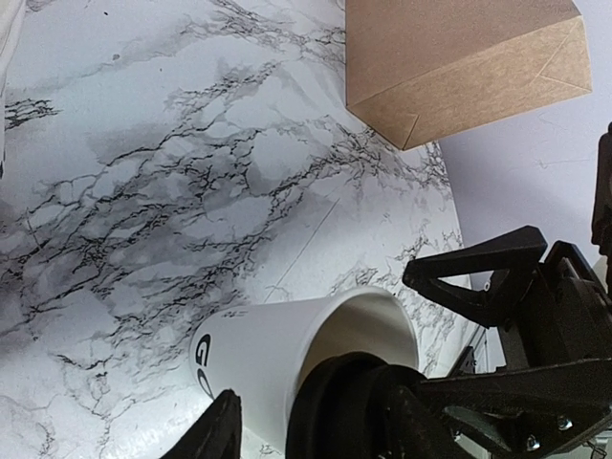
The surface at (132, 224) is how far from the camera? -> 16.5 cm
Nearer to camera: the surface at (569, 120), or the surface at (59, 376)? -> the surface at (59, 376)
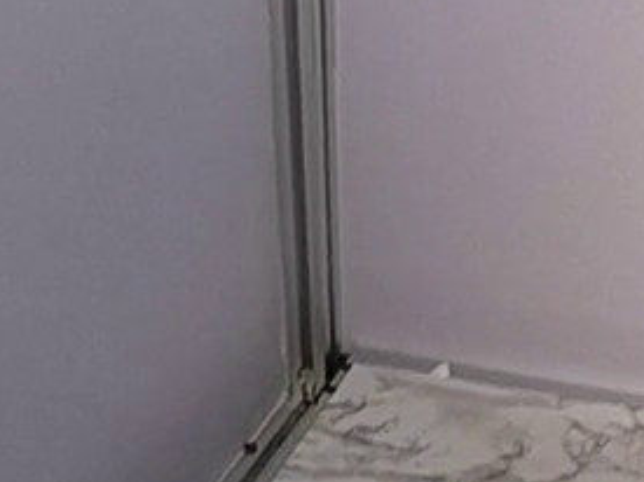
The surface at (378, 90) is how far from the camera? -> 50.3 cm
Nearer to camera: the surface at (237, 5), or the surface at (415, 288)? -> the surface at (237, 5)
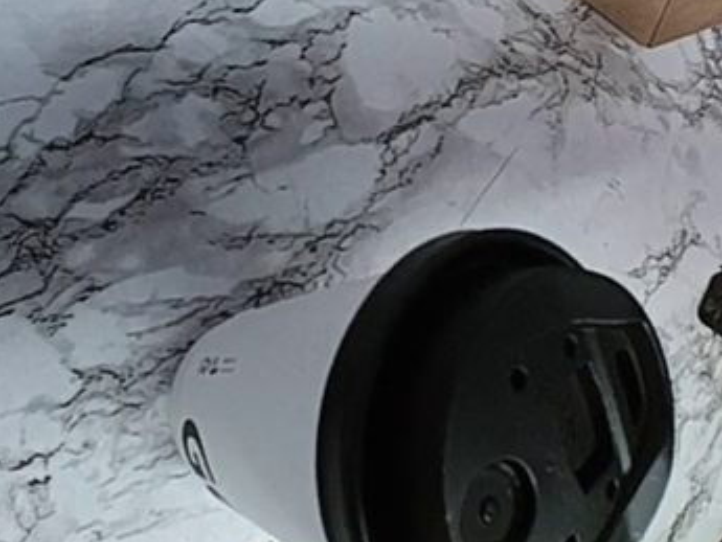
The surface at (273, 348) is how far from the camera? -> 15.3 cm
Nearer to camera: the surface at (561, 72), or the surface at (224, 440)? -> the surface at (224, 440)
